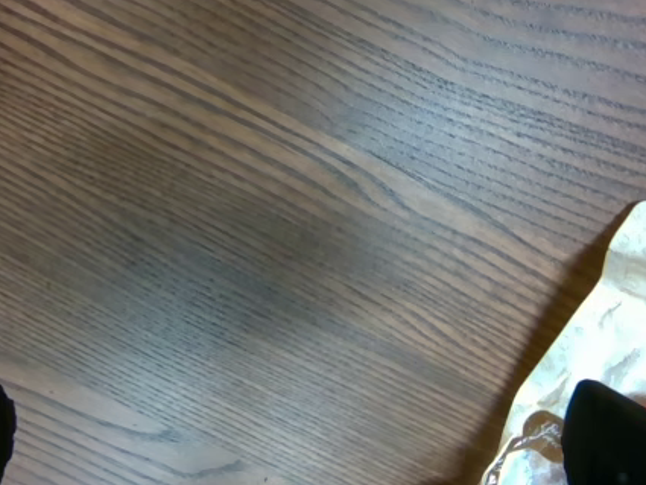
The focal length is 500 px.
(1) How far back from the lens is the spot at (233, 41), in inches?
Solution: The camera sees the spot at (233, 41) at a depth of 7.6 inches.
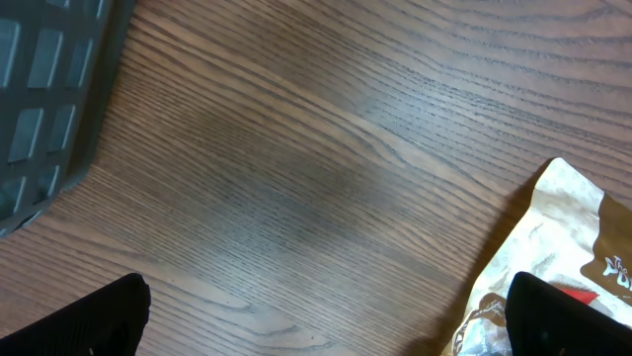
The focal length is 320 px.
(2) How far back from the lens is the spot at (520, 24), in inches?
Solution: The camera sees the spot at (520, 24) at a depth of 7.4 inches.
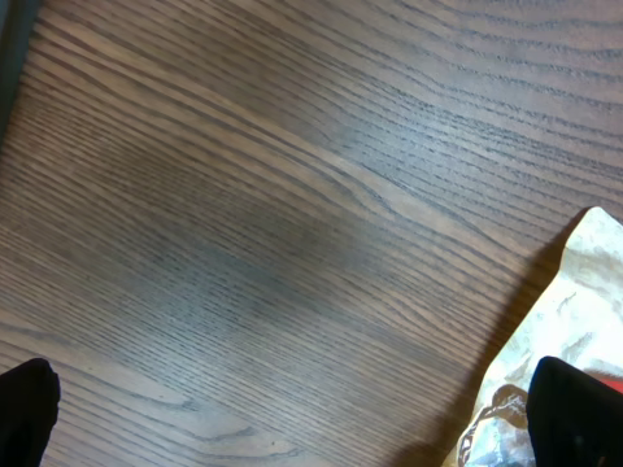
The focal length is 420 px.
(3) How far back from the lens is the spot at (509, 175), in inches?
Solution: The camera sees the spot at (509, 175) at a depth of 8.3 inches.
